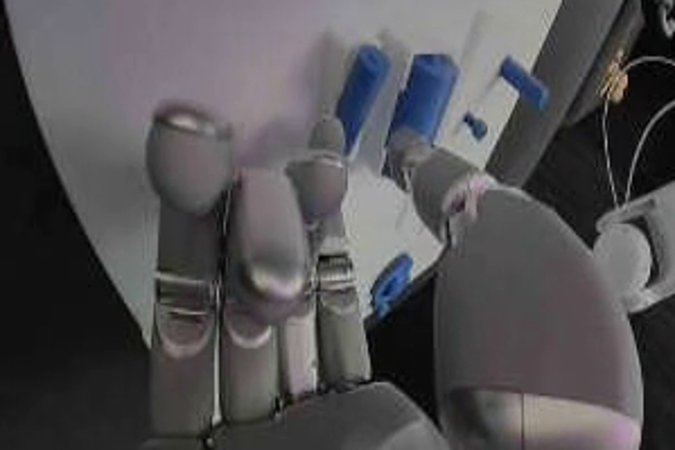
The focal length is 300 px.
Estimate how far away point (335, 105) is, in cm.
14.6
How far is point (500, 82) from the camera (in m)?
0.251
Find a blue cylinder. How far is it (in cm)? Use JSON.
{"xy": [432, 78], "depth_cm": 13.5}
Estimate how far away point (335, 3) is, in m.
0.114
